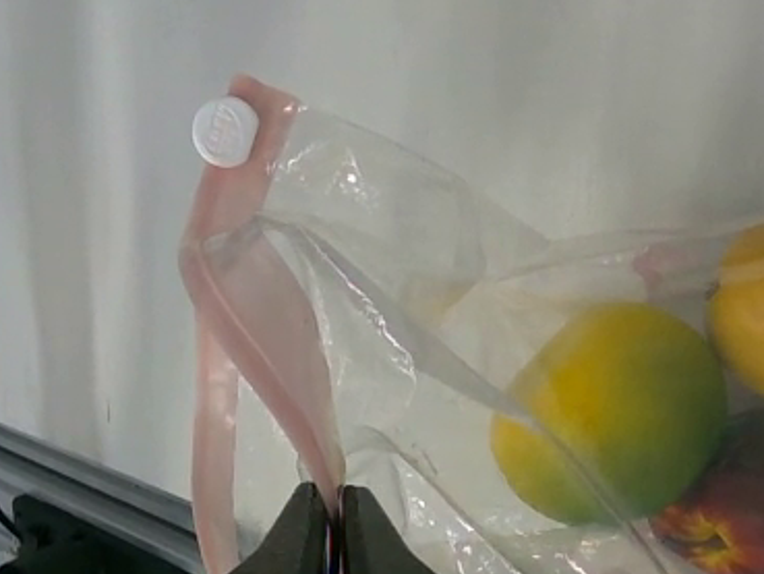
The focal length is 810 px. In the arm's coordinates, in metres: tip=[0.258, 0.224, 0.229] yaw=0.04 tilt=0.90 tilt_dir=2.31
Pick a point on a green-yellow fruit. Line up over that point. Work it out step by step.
Green-yellow fruit: at (626, 384)
Going straight down, the gripper lands at: (643, 364)
Gap right in the image ≈ -0.004 m
Gap up in the image ≈ -0.007 m
Image right, in the arm's axes = (cos(yaw), sin(yaw)) = (cos(0.04), sin(0.04)) = (0.999, 0.040)
Image up, in the arm's axes = (-sin(yaw), cos(yaw)) = (-0.040, 0.999)
Move = gap right × image right + gap up × image up = -0.004 × (0.999, 0.040) + (-0.007) × (-0.040, 0.999) = (-0.004, -0.007) m
Goal = tip + move = (0.258, 0.224) + (-0.004, -0.007) = (0.254, 0.217) m
Distance to move = √((-0.004)² + (-0.007)²) = 0.008 m
Lined up before moving (within 0.02 m)? 0.008 < 0.02, so yes
